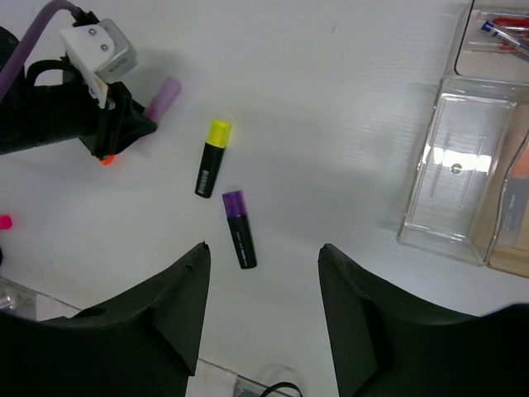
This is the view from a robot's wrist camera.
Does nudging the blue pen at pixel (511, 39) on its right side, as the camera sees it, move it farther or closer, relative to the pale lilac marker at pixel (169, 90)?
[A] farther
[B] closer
B
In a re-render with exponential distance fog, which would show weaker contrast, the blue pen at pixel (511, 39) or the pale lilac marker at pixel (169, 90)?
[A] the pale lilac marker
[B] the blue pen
A
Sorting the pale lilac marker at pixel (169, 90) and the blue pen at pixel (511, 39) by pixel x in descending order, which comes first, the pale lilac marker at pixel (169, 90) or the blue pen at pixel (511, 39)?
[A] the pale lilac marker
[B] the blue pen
B
